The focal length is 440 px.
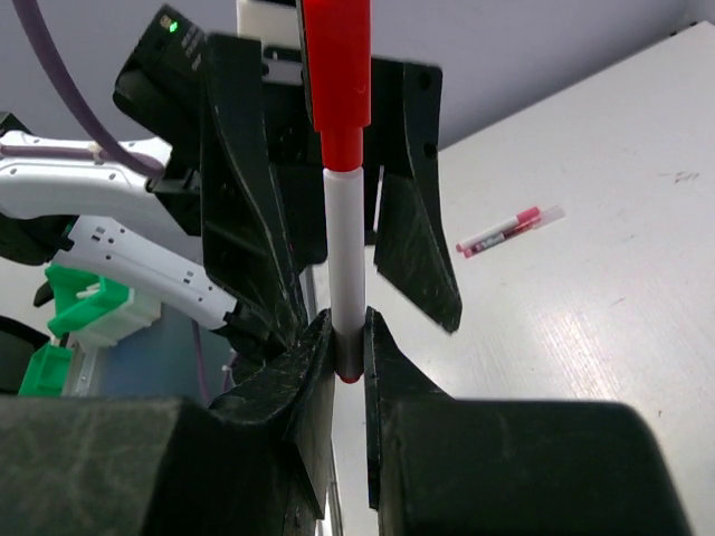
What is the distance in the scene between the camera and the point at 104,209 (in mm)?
362

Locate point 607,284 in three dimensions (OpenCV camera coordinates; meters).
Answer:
(0.283, 0.022, 0.511)

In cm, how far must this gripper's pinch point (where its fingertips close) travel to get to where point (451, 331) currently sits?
4.1

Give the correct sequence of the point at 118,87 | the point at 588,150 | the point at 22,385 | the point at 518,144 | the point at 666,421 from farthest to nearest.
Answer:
the point at 22,385 > the point at 518,144 > the point at 588,150 > the point at 666,421 > the point at 118,87

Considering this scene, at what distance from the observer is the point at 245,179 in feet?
0.519

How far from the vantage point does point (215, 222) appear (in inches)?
7.35

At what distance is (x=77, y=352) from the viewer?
920mm

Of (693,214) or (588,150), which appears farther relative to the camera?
(588,150)

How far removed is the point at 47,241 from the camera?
0.422m

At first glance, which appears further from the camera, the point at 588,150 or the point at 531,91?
the point at 531,91

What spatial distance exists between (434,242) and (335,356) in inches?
3.27

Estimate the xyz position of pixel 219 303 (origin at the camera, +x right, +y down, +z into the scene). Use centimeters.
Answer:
(-17.8, 4.6, 53.4)

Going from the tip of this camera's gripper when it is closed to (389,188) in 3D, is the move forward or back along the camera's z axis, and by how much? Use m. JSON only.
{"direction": "forward", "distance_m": 0.057}

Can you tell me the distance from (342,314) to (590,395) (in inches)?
17.14

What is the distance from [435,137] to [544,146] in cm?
53.0

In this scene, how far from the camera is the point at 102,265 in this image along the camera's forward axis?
18.20 inches

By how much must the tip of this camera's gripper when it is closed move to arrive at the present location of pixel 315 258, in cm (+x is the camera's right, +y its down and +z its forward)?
(-2.0, -2.2, 7.1)

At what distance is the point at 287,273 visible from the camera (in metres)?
0.148

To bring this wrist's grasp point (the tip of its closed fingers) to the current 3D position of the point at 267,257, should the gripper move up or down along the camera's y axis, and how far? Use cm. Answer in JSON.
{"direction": "up", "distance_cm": 2.1}

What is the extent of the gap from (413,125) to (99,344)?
2.953 feet

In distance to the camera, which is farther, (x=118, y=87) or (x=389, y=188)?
(x=118, y=87)

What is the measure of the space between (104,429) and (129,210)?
1.195 feet

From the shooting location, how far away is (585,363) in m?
0.477

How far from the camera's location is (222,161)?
0.593 feet

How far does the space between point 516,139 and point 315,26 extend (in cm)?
68.2

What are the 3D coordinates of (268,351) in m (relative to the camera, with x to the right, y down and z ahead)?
(-0.133, 0.117, 0.602)

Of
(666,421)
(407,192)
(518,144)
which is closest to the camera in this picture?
(407,192)
